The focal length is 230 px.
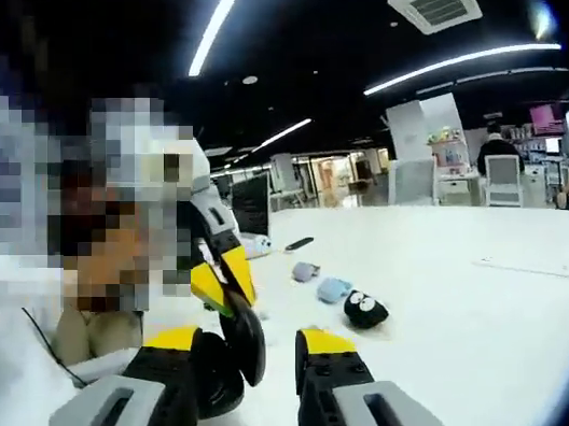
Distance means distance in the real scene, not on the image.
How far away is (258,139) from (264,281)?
4.89m

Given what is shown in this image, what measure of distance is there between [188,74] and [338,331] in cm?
285.5

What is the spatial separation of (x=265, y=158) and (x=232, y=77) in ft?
8.24

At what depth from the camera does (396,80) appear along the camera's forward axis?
309.1 cm

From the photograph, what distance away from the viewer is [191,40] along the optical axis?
1750mm

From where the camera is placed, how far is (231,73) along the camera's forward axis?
2582 mm

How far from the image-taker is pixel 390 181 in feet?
4.52

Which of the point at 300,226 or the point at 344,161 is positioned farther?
the point at 344,161

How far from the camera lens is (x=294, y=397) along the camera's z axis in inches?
6.82

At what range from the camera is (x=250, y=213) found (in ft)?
2.88

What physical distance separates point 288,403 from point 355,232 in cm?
66.0

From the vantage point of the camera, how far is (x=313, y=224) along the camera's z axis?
3.521 feet

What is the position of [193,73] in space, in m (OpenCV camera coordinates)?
(-0.993, -1.653, 2.141)

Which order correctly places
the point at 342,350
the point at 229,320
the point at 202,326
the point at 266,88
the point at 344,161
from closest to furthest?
the point at 342,350, the point at 229,320, the point at 202,326, the point at 266,88, the point at 344,161

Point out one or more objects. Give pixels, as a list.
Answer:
- white table (477, 316)

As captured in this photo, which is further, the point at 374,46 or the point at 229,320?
the point at 374,46

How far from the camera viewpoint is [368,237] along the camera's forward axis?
27.15 inches

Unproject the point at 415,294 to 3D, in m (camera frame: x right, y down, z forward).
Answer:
(0.222, 0.129, 0.316)
